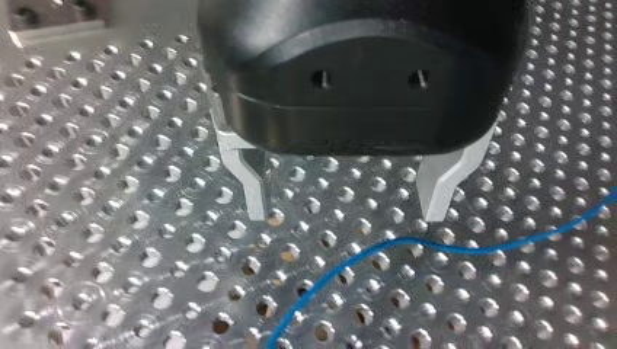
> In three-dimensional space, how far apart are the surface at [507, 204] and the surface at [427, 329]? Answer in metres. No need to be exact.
about 0.09 m
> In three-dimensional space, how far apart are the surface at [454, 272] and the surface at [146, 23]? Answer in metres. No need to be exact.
about 0.23 m
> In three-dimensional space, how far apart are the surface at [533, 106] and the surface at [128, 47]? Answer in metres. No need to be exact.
about 0.25 m
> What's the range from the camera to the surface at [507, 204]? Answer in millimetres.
about 247 mm
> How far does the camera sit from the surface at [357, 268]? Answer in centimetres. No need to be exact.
about 21 cm
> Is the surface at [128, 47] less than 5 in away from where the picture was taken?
no
